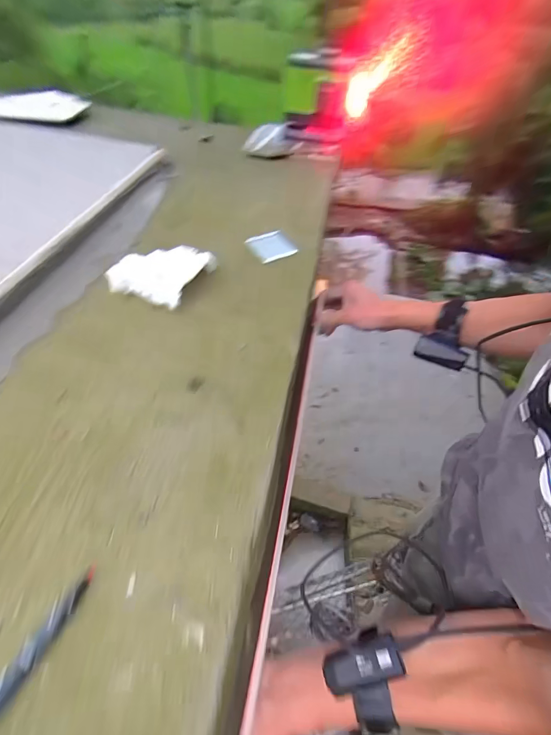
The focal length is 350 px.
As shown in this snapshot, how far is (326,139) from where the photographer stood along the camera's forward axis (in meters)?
0.613

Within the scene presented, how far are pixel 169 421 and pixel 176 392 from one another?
26mm

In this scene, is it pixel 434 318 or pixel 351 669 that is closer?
pixel 351 669

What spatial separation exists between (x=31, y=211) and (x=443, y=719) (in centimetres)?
99.5

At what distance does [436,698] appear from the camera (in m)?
0.307

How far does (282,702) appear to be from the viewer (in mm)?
344

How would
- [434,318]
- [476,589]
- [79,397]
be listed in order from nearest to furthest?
[79,397]
[476,589]
[434,318]

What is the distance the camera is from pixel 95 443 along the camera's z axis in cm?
23.9

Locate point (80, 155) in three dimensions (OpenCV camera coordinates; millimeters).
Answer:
(-323, -349, 573)

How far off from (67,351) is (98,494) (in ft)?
0.438

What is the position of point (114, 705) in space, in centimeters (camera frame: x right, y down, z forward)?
(-7.4, 15.4, 15.9)

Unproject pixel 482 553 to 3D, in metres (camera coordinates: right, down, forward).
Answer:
(0.225, 0.203, 0.378)

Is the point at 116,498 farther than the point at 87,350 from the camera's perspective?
No

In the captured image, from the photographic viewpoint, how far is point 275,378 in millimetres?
289

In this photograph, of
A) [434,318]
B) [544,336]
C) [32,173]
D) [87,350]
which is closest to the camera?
[87,350]

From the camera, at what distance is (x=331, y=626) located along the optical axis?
113.3cm

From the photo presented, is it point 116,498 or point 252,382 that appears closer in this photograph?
point 116,498

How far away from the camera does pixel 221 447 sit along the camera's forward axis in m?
0.245

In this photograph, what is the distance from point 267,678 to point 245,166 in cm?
70.9

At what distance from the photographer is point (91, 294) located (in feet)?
1.089

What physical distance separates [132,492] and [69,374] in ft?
0.385

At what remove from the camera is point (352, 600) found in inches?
47.57

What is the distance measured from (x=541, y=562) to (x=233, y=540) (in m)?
0.213
